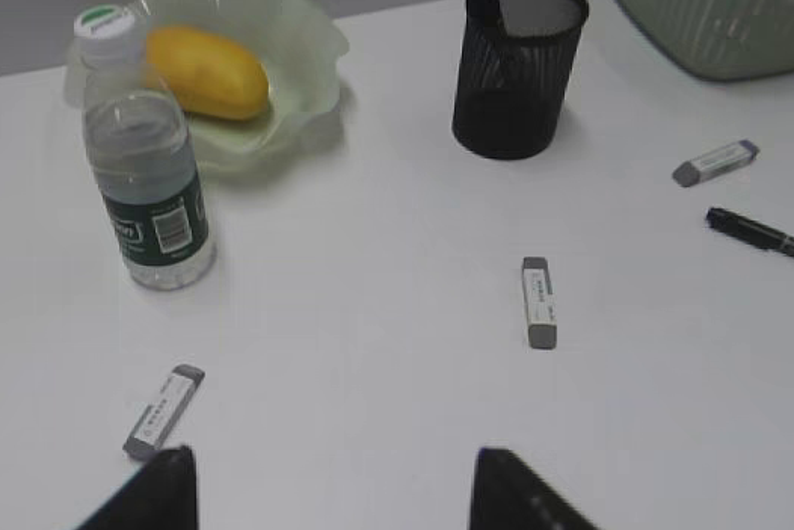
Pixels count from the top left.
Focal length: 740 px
Input: Rotating the image by a half turn, which half holds the bottle near (136, 129), left or right?
Output: right
Input: If the gripper must move toward the bottle near (136, 129), should it shift right or left in the camera image?
Output: left
